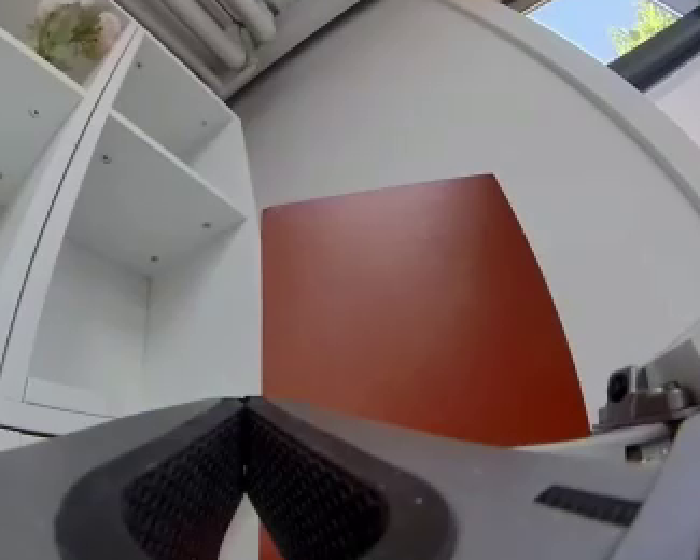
- camera-to-spot at pixel (451, 171) distance: 31.4 inches
- spatial distance the spot at pixel (266, 22) to the spot at pixel (533, 244): 44.6 inches
- z offset the spot at pixel (390, 3) from the spot at pixel (533, 244): 19.3 inches
- the spot at pixel (451, 171) ↔ the spot at pixel (306, 485) distance: 32.5 inches
- the spot at pixel (390, 3) distance from the spot at pixel (337, 121): 28.0 inches
- closest to lens, the spot at pixel (494, 188) or the spot at pixel (337, 121): the spot at pixel (494, 188)
